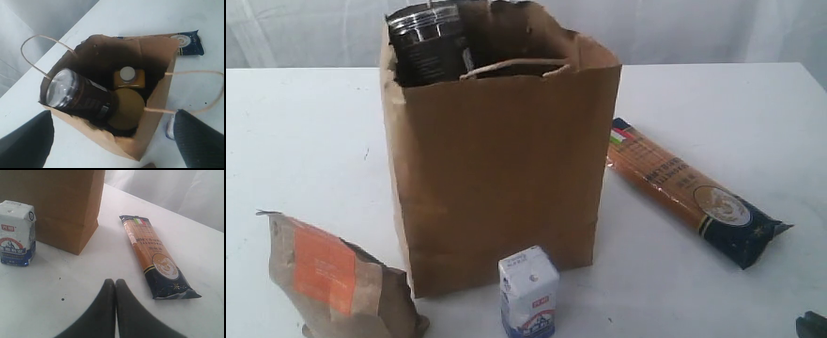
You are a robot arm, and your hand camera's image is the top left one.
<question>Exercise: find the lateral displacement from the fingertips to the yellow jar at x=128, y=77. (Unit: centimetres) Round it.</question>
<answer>Roughly 4 centimetres to the right for the yellow jar at x=128, y=77.</answer>
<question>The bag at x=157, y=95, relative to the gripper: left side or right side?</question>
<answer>Easy: right.</answer>
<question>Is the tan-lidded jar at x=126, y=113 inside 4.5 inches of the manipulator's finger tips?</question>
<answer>No</answer>
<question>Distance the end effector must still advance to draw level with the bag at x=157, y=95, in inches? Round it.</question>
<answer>6 inches from the fingertips.</answer>
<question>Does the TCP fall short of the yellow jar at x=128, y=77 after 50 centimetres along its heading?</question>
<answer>No</answer>
